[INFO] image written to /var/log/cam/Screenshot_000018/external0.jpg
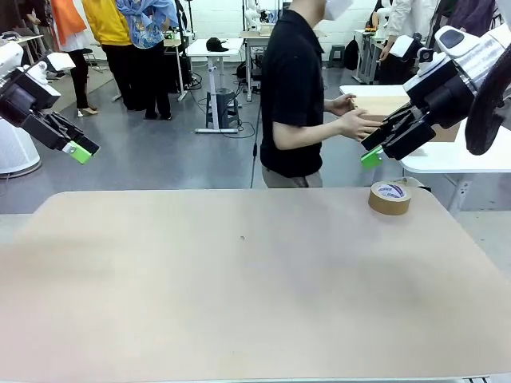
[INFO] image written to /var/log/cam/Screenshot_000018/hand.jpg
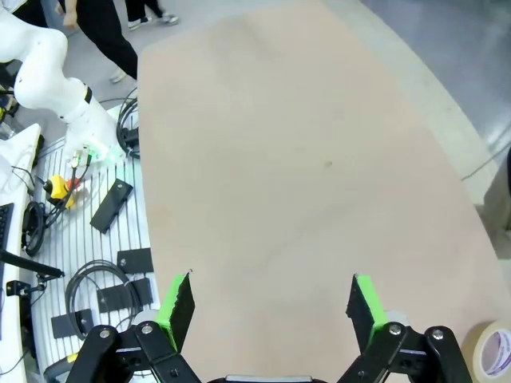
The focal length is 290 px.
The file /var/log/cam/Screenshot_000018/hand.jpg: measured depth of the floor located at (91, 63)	228 cm.
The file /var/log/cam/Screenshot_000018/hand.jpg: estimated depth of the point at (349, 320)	40 cm.
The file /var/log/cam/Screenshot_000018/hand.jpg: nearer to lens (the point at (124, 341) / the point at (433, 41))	The point at (124, 341).
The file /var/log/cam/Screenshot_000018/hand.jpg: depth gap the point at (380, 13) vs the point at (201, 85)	135 cm.
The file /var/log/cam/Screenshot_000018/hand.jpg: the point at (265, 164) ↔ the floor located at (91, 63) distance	270 cm.
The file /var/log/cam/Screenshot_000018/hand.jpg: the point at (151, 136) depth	61 cm.
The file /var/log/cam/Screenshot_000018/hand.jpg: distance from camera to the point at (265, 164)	53 cm.
